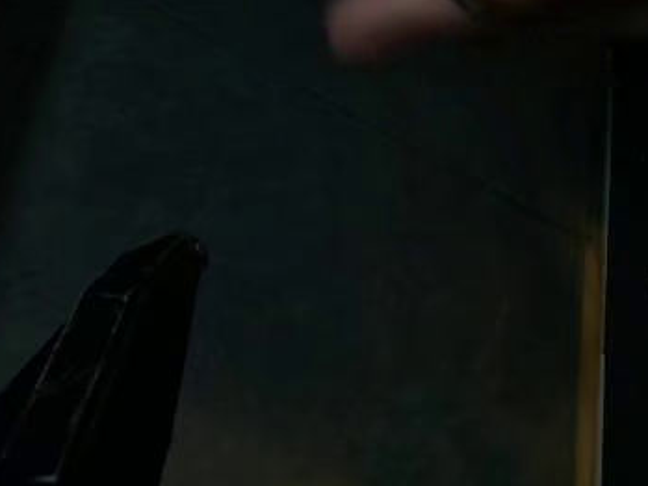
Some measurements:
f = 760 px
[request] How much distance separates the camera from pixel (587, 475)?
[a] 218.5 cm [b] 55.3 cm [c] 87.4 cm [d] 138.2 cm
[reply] c
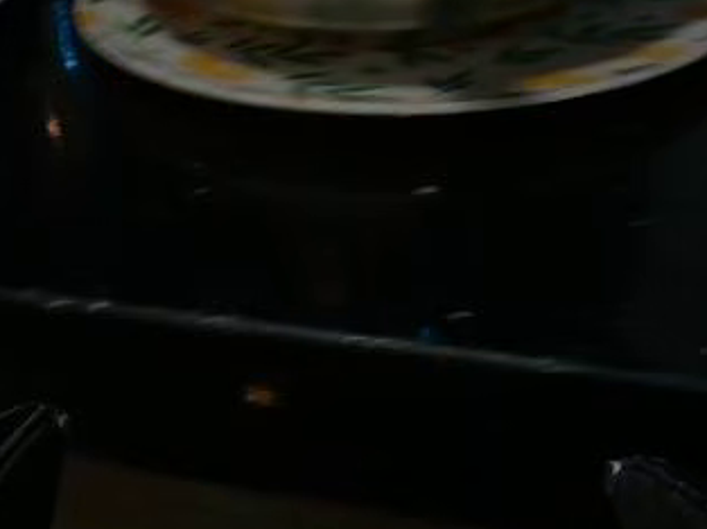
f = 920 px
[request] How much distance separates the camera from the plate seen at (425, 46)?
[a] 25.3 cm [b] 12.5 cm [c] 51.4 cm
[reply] a
